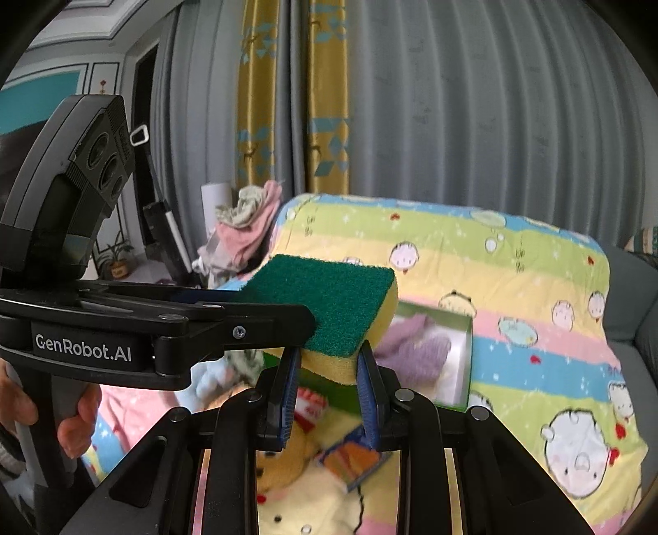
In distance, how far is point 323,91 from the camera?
0.891 metres

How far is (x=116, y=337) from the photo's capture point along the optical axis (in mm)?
51

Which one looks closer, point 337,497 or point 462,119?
point 337,497

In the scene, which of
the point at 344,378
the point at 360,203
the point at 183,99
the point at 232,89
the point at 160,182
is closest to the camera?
the point at 344,378

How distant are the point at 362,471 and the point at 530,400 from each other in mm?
281

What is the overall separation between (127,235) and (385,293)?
2642 mm

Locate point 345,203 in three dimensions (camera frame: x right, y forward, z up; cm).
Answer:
(5.4, 71.9, 22.9)

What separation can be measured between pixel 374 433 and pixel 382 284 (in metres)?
0.078

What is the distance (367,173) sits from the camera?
38.35 inches

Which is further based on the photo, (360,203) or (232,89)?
(232,89)

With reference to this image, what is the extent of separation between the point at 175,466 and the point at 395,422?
0.212 ft

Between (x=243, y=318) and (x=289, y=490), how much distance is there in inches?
9.25

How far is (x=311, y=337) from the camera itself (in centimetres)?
11.1

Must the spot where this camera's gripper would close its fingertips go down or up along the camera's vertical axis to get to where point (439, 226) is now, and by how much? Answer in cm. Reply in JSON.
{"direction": "up", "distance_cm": 17.3}

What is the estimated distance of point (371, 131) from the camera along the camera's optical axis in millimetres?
894

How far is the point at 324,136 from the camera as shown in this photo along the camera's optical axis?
98.6cm

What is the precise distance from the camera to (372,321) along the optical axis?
0.370 feet

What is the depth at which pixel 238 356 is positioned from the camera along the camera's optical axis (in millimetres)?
314

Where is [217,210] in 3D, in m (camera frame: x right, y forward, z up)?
(-0.356, 0.749, 0.234)

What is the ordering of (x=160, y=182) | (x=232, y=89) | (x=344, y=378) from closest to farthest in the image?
(x=344, y=378) → (x=232, y=89) → (x=160, y=182)

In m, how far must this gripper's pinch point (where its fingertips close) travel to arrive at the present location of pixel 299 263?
0.060

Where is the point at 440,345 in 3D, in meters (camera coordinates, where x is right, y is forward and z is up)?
(0.137, 0.278, -0.076)

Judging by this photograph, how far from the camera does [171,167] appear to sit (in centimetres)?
139.1

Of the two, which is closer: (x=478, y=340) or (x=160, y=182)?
(x=478, y=340)

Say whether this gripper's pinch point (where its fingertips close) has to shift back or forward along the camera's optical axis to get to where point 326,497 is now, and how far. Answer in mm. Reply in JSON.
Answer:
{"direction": "forward", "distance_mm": 62}

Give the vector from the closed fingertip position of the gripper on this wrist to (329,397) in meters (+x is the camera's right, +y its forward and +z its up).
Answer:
(0.003, 0.171, -0.110)

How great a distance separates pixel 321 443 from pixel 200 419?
0.246 meters
